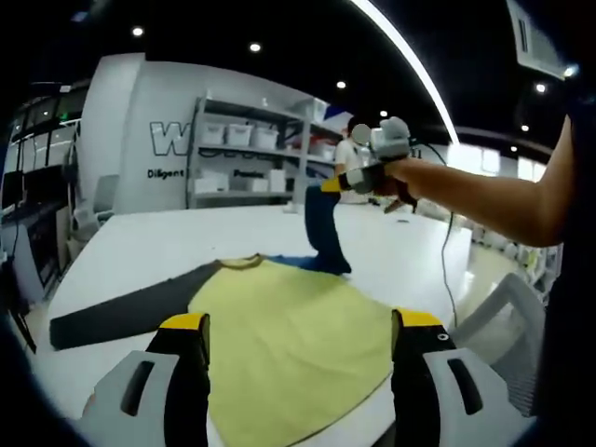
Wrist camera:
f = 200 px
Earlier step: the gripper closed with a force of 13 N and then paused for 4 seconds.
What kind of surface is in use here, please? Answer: A white tabletop
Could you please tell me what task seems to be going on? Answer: Handling or folding a shirt
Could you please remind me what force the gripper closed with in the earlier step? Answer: 13 N
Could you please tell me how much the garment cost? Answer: I'm sorry, but I can't tell its price from a photo.
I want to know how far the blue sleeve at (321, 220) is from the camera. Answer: Around 40.6 cm.
